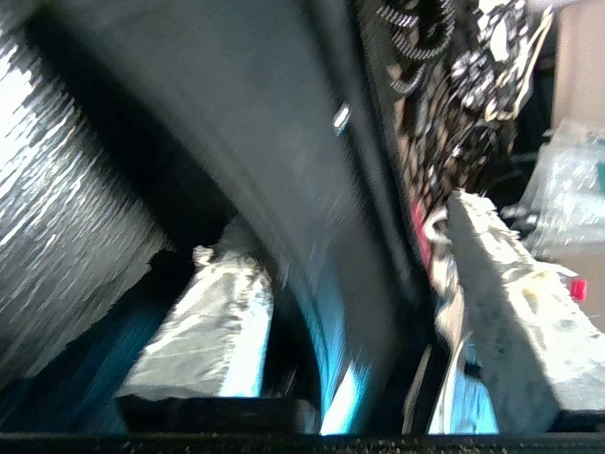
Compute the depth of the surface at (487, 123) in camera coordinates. 20.2 inches
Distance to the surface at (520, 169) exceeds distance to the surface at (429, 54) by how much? 8.6 inches
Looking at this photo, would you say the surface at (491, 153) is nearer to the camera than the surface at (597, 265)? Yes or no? yes
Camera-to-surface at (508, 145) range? 23.0 inches
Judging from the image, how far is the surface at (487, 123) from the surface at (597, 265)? 14.5 inches
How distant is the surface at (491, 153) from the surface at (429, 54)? 9.0 inches
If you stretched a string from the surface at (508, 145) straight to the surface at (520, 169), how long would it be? 1.7 inches
